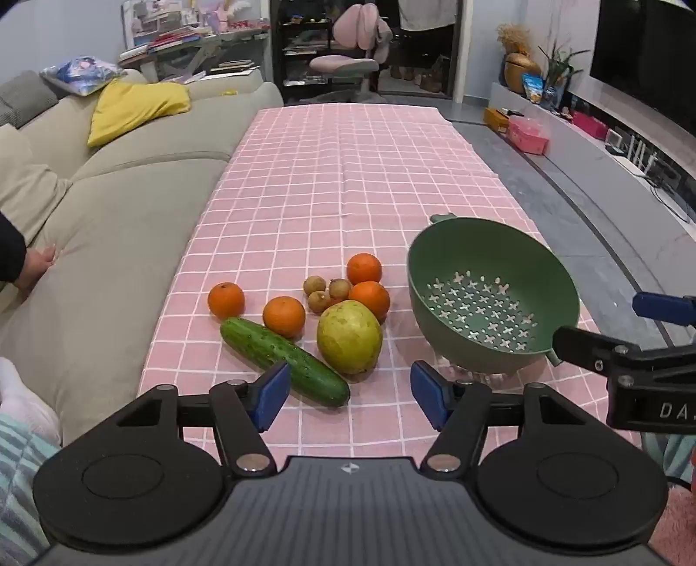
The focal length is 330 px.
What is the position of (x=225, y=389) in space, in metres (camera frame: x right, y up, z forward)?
(-0.037, -0.030, 0.089)

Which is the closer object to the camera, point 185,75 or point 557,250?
point 557,250

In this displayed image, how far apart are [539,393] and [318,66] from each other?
7.747ft

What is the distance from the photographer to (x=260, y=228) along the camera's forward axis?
1.562 ft

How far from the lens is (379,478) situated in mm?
55

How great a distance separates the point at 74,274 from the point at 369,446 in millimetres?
540

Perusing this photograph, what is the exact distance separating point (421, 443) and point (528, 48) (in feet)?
9.455

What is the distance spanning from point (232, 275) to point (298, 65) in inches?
102.55

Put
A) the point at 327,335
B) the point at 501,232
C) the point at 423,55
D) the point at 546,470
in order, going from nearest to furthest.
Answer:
1. the point at 546,470
2. the point at 327,335
3. the point at 501,232
4. the point at 423,55

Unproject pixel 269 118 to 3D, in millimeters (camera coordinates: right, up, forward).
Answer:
(-246, 523, 873)

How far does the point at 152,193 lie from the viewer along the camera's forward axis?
1.889 ft

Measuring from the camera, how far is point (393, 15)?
240.0 cm

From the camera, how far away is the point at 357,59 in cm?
179.7

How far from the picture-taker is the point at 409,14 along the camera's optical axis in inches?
92.23

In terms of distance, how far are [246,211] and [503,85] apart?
8.819 ft

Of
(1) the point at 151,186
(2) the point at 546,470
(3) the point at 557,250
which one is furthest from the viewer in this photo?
(3) the point at 557,250

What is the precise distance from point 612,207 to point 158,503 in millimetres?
1907

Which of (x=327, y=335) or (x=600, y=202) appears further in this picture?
(x=600, y=202)

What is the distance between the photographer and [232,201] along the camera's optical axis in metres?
0.534

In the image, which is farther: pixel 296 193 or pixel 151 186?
pixel 151 186

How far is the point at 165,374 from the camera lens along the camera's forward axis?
30.5cm

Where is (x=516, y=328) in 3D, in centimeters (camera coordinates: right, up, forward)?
(19.9, -4.6, 35.3)

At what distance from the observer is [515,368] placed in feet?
0.868
